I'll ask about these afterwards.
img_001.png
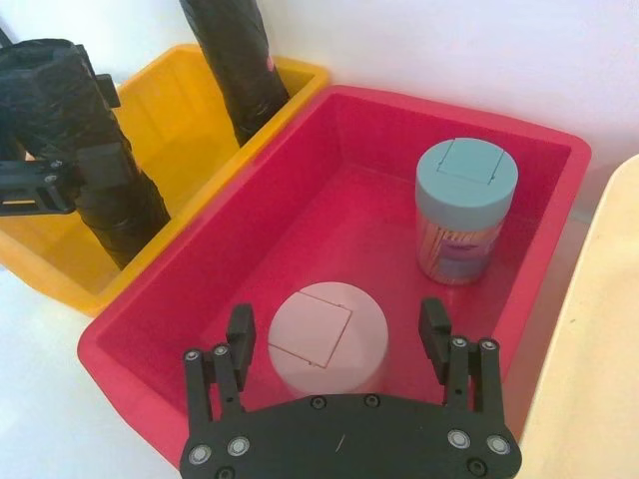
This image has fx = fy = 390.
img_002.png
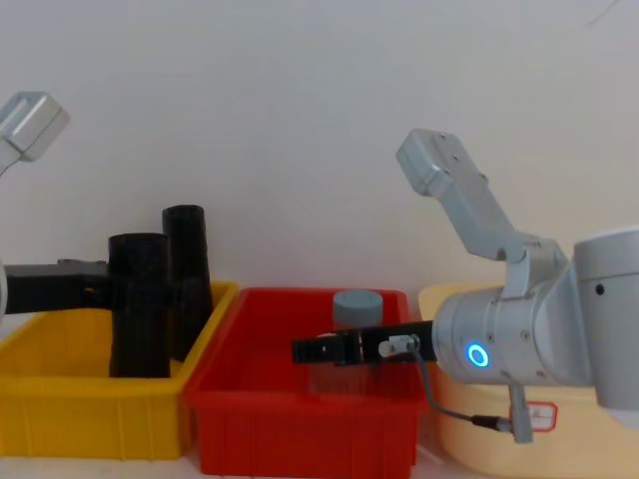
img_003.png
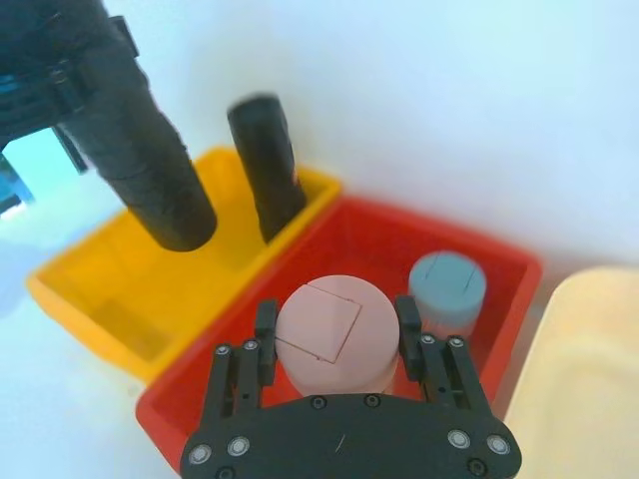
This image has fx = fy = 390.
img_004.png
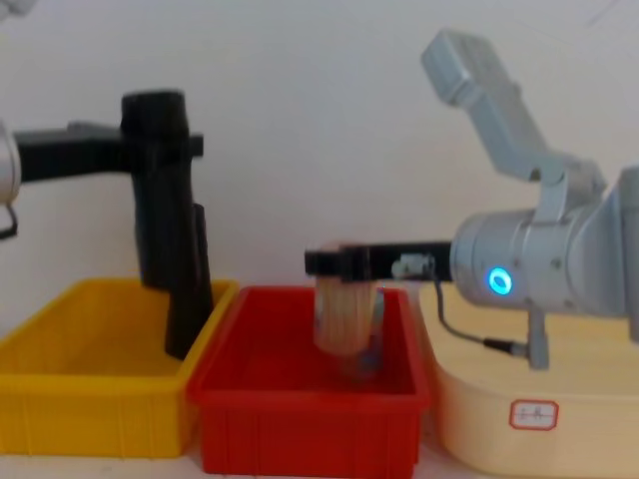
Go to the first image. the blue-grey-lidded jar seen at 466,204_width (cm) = 4.5
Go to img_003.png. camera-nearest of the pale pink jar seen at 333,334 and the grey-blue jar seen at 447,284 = pale pink jar
